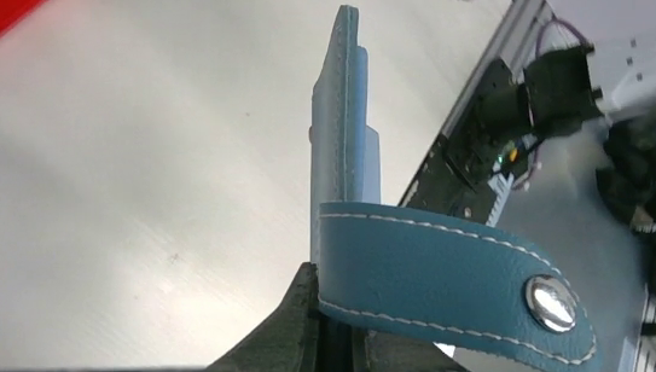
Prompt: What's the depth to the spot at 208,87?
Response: 425 millimetres.

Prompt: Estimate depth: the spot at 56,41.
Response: 361 millimetres.

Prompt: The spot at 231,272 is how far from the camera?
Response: 404 millimetres.

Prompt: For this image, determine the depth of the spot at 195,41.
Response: 426 millimetres.

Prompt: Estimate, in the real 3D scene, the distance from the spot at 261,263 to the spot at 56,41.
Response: 216 millimetres.

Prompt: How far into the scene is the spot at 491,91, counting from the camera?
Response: 659 millimetres.

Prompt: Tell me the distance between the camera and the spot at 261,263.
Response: 423 millimetres.

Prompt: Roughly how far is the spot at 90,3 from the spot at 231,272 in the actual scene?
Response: 220 millimetres.

